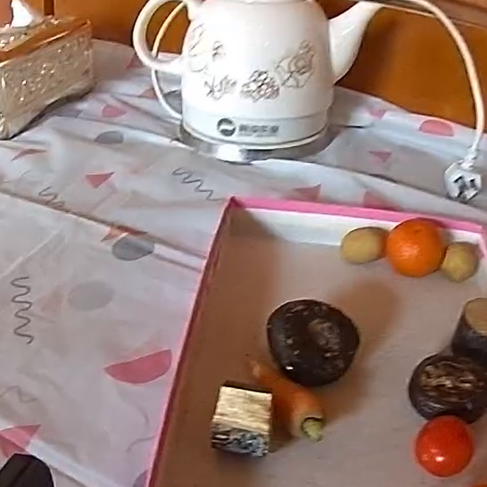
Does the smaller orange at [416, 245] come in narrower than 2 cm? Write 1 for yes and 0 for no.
0
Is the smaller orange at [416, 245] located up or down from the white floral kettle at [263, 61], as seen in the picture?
Down.
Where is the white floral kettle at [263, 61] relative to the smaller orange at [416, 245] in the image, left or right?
Left.
